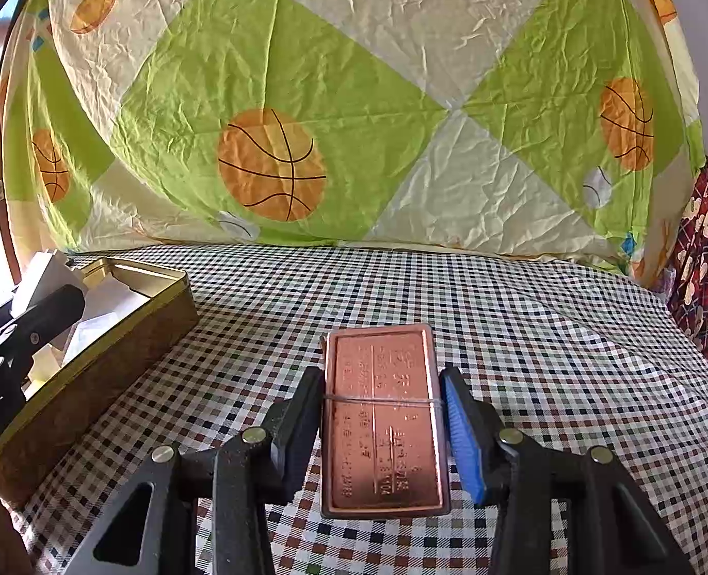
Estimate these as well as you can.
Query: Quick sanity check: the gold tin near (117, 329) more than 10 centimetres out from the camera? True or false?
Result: true
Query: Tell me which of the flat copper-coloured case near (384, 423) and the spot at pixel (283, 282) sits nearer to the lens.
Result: Should be the flat copper-coloured case near (384, 423).
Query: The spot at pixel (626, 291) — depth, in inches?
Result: Depth: 12.8 inches.
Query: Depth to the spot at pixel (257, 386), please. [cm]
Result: Roughly 22.2 centimetres.
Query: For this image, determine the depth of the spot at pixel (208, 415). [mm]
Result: It's roughly 193 millimetres from the lens.
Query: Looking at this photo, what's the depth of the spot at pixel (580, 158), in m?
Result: Approximately 0.346 metres.
